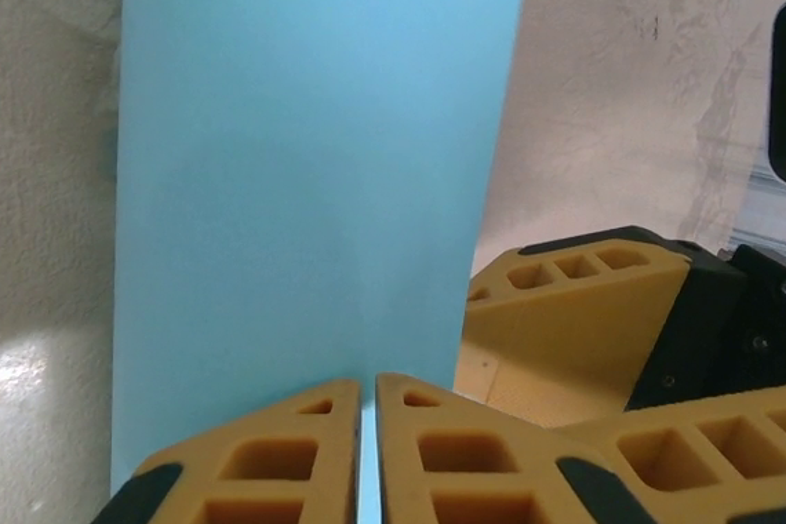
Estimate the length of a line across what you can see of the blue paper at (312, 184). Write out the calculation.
Real size: about 6.1 cm
Edges: (119, 179), (486, 190)
Size in pixels = sqrt((486 - 119)^2 + (190 - 179)^2) = 367 px
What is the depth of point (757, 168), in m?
0.558
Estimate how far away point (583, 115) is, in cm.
22.5
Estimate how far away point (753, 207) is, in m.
0.580
